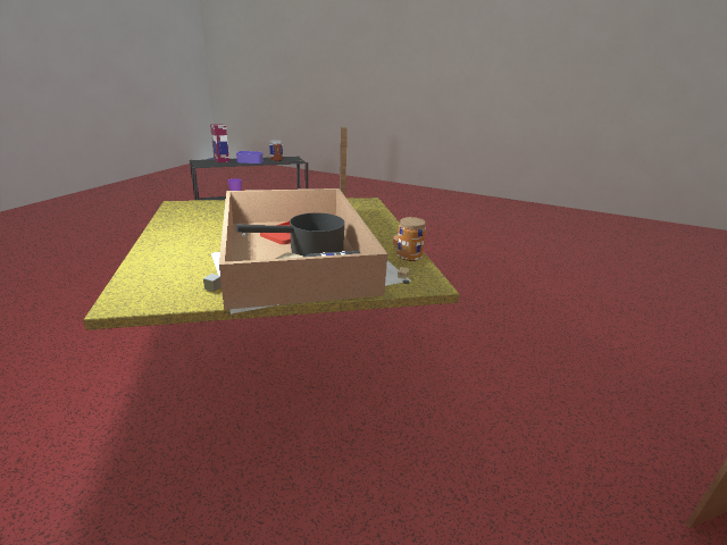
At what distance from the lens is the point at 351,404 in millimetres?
1641

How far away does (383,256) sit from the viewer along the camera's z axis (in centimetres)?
103.8

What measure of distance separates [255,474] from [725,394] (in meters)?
1.973

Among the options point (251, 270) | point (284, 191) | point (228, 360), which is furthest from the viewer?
point (228, 360)

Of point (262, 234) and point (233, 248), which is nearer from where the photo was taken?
point (233, 248)

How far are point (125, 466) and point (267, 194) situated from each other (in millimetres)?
1010

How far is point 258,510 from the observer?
1.240 meters

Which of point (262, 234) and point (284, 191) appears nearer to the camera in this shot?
point (262, 234)

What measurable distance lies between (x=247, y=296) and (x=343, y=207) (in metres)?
0.571

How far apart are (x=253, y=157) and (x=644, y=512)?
2288mm

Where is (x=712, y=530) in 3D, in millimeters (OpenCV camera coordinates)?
(1049, 776, 1253)

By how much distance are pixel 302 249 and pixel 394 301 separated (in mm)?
339

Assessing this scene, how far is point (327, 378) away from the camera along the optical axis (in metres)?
1.770

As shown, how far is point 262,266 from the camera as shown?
38.13 inches

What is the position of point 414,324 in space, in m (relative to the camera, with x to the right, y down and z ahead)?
(0.264, 0.270, 2.176)

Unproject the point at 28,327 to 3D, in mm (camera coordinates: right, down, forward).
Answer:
(-1593, 262, 1986)

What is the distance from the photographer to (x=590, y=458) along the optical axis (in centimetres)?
146.9

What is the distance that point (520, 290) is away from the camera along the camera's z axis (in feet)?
8.445

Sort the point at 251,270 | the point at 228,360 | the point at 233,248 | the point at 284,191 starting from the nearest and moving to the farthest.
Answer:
1. the point at 251,270
2. the point at 233,248
3. the point at 284,191
4. the point at 228,360

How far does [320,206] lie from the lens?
1554 mm

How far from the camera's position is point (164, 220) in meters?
1.499

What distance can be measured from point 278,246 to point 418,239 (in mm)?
444
